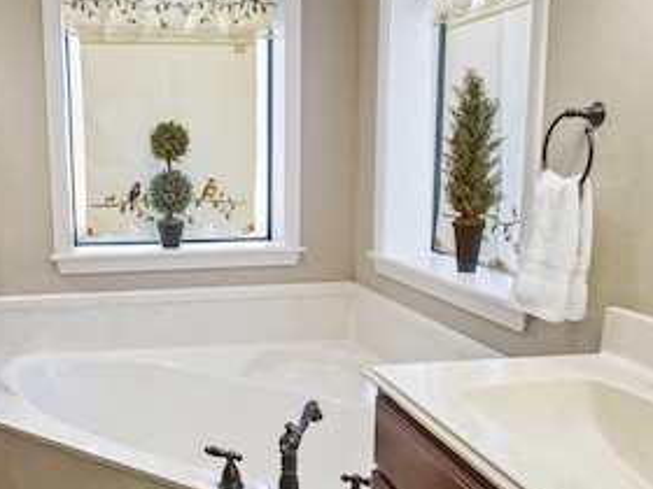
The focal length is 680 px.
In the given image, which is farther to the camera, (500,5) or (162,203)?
(162,203)

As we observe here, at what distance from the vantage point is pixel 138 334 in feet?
9.23

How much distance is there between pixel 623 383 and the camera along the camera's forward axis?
1.48 metres

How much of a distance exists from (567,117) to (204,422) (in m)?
1.70

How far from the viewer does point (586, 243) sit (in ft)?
5.56

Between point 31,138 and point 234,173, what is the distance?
0.89 m

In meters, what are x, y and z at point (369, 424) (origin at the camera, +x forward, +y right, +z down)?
(2.48, 0.14, 0.64)

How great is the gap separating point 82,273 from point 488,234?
62.2 inches

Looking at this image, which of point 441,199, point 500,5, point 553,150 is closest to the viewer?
point 553,150

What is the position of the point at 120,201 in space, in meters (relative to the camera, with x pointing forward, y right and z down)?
(2.89, -0.91, -0.19)

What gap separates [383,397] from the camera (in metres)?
1.46

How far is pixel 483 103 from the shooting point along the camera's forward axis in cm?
236

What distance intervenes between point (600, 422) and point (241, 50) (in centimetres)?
213

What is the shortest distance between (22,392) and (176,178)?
1.08m

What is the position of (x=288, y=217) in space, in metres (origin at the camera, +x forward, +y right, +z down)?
(2.96, -0.18, -0.11)

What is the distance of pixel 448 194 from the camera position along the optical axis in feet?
7.92

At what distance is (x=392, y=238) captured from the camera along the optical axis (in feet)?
9.10

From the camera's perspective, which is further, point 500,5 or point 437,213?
point 437,213

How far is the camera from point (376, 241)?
280 centimetres

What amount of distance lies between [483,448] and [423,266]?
4.65 feet

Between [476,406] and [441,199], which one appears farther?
[441,199]

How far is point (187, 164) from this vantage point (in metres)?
2.95

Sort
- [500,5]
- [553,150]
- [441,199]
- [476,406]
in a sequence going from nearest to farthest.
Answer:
[476,406], [553,150], [500,5], [441,199]
